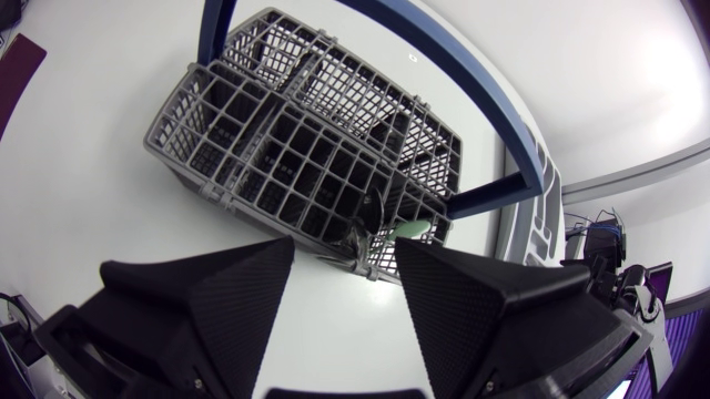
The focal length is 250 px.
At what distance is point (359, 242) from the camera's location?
0.485 ft

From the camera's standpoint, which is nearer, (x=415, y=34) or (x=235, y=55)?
(x=415, y=34)

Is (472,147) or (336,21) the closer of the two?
(336,21)

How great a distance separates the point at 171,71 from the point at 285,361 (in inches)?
14.09

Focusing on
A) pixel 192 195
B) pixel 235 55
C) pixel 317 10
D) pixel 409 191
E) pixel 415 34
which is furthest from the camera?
pixel 317 10

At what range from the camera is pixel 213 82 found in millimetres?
134

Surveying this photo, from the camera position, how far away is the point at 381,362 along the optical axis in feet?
0.85

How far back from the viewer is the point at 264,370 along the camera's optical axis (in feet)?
0.67

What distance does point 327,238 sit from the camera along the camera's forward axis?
15.9 centimetres

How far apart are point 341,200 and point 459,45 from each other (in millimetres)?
117

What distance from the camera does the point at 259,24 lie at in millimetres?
161

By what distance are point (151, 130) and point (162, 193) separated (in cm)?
12.4

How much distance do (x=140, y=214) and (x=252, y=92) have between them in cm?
17.5

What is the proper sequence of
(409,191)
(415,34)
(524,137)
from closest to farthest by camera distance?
1. (415,34)
2. (524,137)
3. (409,191)

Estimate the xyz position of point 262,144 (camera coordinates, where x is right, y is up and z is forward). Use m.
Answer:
(-0.049, 0.022, 0.145)

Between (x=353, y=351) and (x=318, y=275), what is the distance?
0.11 meters

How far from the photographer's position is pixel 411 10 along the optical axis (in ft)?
0.24

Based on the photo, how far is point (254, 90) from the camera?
0.15m

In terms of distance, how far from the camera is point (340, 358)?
242 millimetres

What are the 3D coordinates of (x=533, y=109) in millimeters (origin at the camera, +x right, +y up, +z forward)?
(671, 255, 685)

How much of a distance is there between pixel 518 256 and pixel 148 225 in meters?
0.59

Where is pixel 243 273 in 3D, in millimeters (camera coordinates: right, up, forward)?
(-28, -26, 63)

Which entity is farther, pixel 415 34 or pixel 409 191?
pixel 409 191
